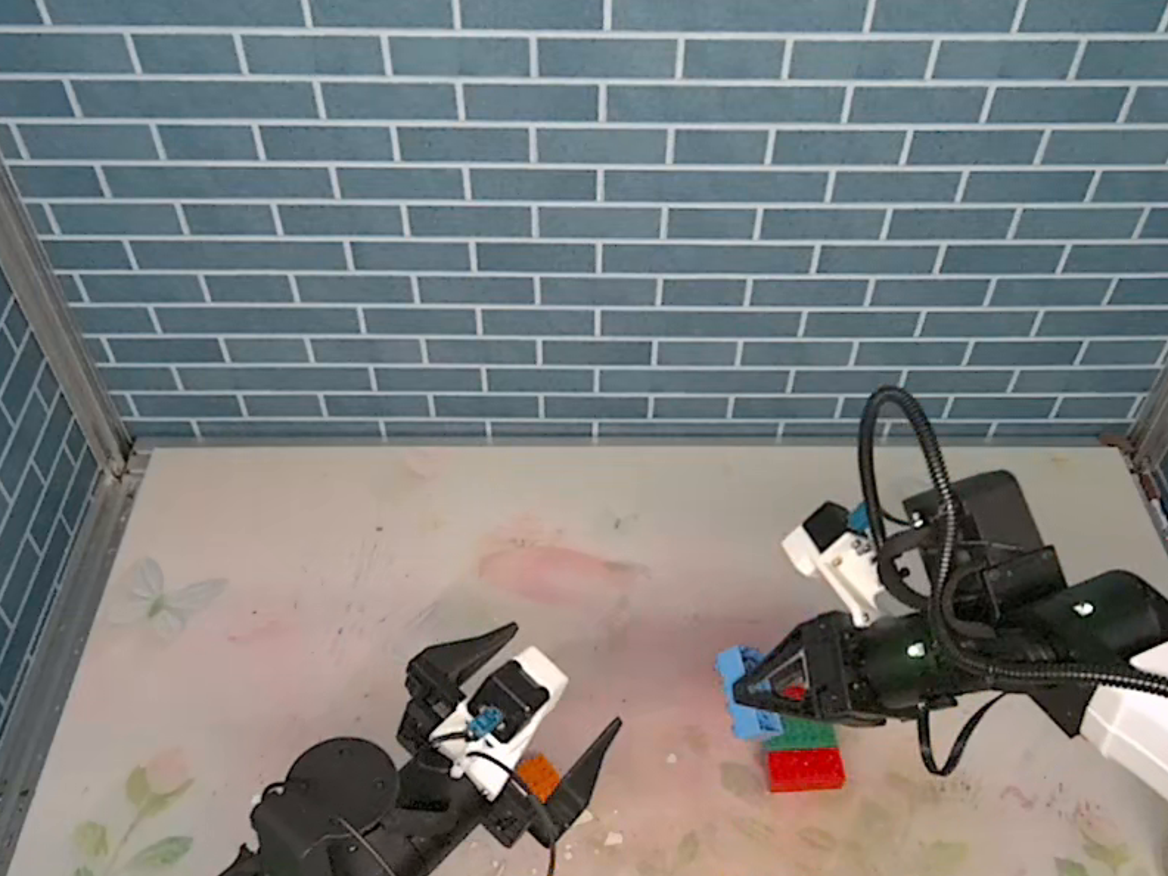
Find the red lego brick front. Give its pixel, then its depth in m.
(789, 769), 0.939 m
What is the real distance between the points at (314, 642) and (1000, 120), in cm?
80.0
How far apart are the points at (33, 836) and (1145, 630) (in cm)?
88.5
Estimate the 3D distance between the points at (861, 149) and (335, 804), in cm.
76.2
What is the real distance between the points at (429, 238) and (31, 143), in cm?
36.4
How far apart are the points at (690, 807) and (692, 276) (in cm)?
52.1
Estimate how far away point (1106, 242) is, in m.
1.067
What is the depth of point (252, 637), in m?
1.069
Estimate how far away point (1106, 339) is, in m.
1.166
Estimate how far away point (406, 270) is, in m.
1.098
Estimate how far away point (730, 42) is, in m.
0.913
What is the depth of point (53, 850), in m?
0.931
